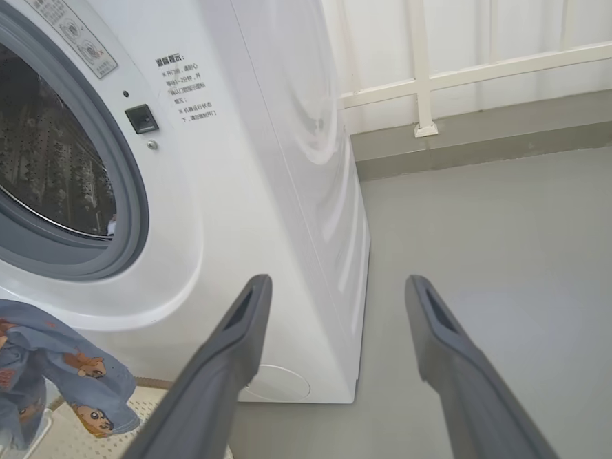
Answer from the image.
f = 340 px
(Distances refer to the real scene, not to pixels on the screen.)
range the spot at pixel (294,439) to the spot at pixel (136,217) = 14.5 inches
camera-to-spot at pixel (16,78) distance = 21.9 inches
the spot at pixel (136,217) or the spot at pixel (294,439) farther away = the spot at pixel (294,439)
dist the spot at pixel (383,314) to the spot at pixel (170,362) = 14.3 inches
